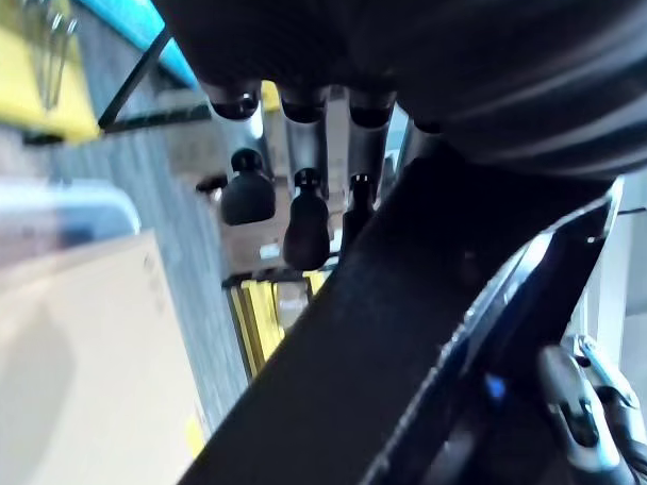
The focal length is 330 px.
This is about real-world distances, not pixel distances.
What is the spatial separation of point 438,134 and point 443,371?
0.05 meters

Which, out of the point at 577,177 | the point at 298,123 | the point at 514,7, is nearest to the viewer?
the point at 514,7

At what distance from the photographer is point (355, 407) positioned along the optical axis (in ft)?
0.21

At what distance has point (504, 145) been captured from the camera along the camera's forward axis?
0.219 feet

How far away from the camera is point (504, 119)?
6.1 centimetres

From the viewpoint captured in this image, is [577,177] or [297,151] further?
[297,151]

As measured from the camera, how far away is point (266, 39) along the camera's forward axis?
0.07 meters

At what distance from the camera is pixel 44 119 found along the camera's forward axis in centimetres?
65.3

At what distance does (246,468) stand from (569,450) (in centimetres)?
19.9

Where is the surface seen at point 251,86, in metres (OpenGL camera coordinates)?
(-0.019, 0.041, -0.091)

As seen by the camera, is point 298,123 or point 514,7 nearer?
point 514,7

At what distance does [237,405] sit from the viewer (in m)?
0.07

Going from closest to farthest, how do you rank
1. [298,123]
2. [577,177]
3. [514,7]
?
[514,7] < [577,177] < [298,123]

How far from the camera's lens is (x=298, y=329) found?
75 mm

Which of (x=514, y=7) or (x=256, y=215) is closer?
(x=514, y=7)

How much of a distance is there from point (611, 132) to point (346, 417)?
70mm

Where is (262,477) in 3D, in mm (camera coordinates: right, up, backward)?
(-12, -47, -64)

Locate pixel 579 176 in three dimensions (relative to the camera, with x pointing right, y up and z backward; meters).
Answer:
(0.053, 0.014, -0.067)

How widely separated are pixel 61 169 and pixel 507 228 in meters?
1.04

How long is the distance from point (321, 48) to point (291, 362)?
63mm

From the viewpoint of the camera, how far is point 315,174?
125 mm

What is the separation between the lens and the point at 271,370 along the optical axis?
72 mm
